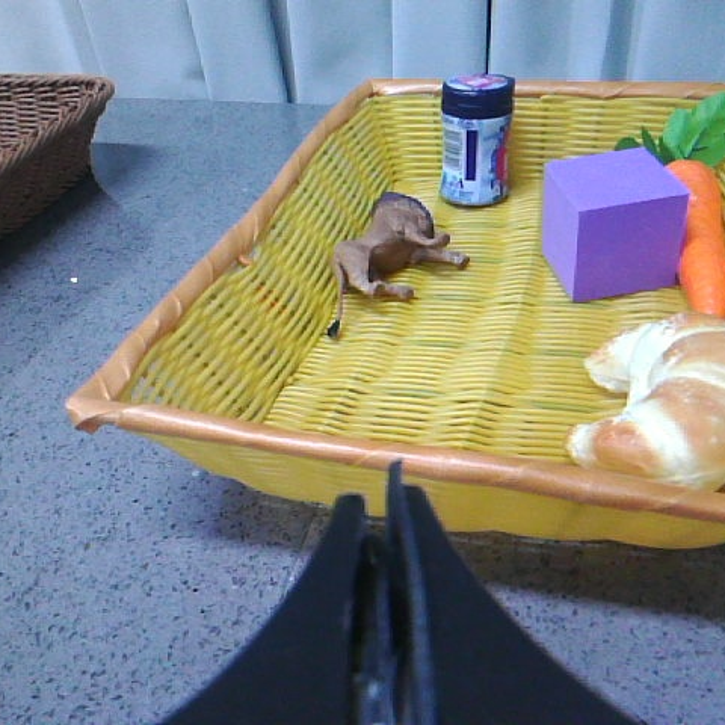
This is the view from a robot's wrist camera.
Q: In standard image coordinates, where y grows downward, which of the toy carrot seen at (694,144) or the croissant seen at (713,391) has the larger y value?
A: the croissant
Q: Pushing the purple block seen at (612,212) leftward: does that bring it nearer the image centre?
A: yes
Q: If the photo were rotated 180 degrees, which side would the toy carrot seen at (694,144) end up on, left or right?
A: left
